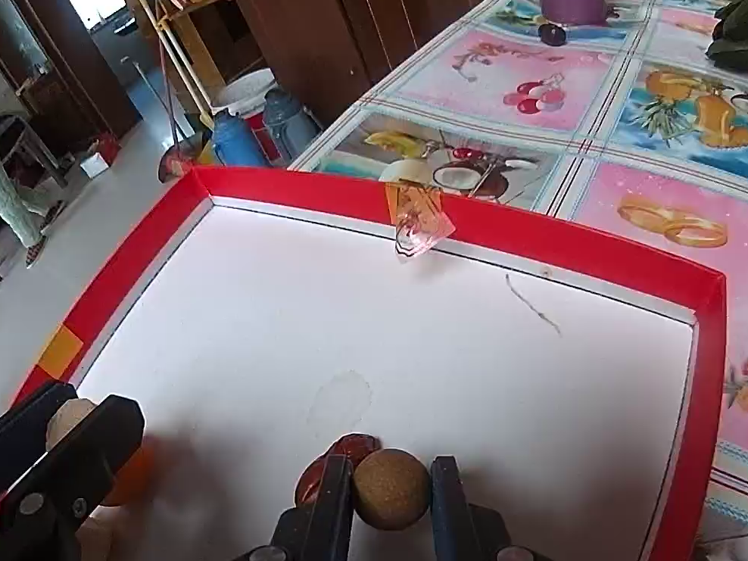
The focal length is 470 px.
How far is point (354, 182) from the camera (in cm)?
19.0
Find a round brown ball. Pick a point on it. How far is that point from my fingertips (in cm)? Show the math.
Where the fingertips would meet: at (394, 476), depth ~ 12.9 cm
Round brown ball: at (389, 480), depth ~ 11.1 cm
Forward = object depth - fingertip depth = 11.1 - 12.9 = -1.8 cm
Right of the fingertips ~ -0.1 cm
Down from the fingertips ~ -0.4 cm
Distance = sqrt(forward**2 + right**2 + down**2) = sqrt((-1.8)**2 + (-0.1)**2 + (-0.4)**2) = 1.8 cm
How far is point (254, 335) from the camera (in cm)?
19.2
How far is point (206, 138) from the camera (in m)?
1.92
